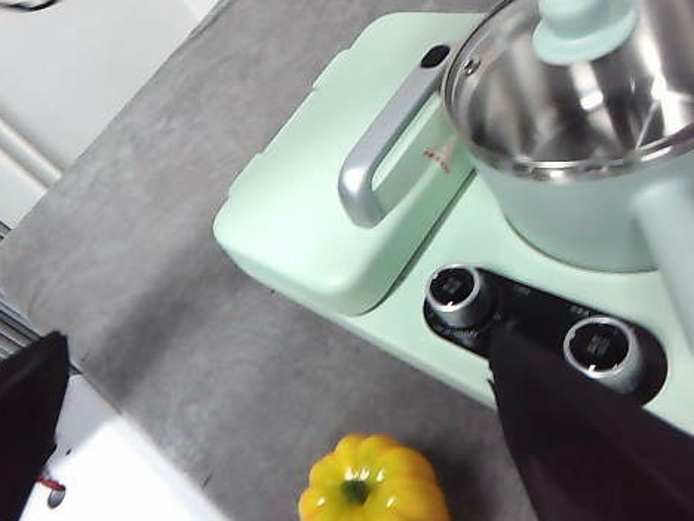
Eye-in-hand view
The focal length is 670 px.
* **alignment offset from the tool axis to the yellow pumpkin (cm):** right by 5.0 / down by 20.7
* **axial distance tip to the yellow pumpkin (cm):** 16.9
